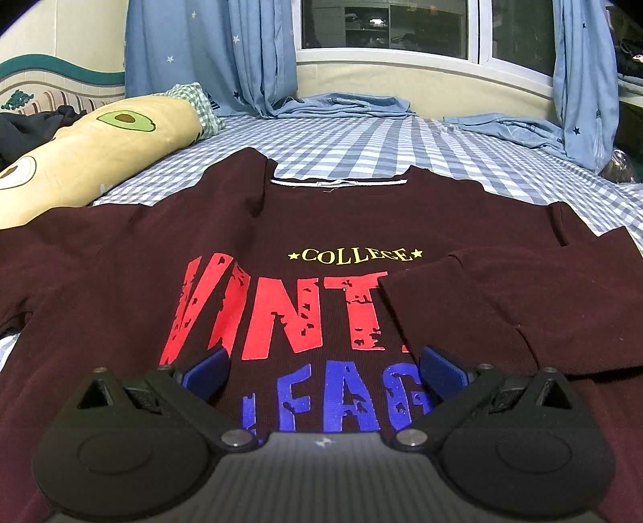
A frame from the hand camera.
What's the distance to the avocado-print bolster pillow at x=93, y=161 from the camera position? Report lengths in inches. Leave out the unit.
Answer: 15.5
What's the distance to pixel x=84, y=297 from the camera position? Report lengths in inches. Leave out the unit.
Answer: 6.5
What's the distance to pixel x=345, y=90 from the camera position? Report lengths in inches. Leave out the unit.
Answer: 42.2
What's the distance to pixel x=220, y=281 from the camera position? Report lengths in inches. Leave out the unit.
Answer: 6.9
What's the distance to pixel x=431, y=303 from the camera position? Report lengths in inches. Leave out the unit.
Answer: 6.4
